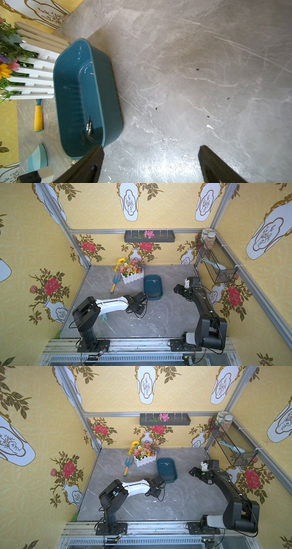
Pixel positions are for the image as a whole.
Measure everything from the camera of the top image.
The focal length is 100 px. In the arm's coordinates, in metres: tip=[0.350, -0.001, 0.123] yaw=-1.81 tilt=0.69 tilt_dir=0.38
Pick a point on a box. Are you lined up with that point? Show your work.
Box: pixel (110, 94)
Going straight down, the gripper lands at: (175, 124)
Error right in the picture: about -0.139 m
Error up in the picture: about 0.054 m
Picture right, in the arm's axes = (cos(yaw), sin(yaw)) = (cos(-1.81), sin(-1.81)) = (-0.237, -0.972)
Picture up, in the arm's axes = (-sin(yaw), cos(yaw)) = (0.972, -0.237)
Move = error right * picture right + error up * picture up = -0.139 * (-0.237, -0.972) + 0.054 * (0.972, -0.237) = (0.085, 0.122) m
New position = tip + move = (0.350, -0.001) + (0.085, 0.122) = (0.435, 0.121) m
Distance to move = sqrt(0.085^2 + 0.122^2) = 0.149 m
Lined up (within 0.02 m)? 0.149 >= 0.02, so no
